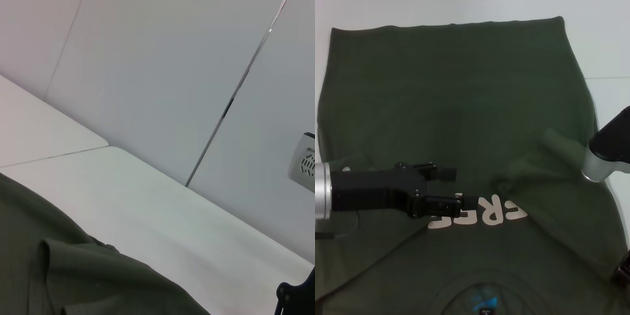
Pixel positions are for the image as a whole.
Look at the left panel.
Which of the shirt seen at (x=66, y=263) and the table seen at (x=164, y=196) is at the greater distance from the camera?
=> The table
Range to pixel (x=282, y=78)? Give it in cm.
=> Approximately 73.0 cm
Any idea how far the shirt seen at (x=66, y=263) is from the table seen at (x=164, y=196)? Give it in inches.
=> Approximately 13.9 in
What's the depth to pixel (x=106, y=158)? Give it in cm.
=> Approximately 76.0 cm
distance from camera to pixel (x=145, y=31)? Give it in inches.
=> Approximately 31.7 in
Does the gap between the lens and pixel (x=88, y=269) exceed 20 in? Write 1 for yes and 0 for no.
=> 0
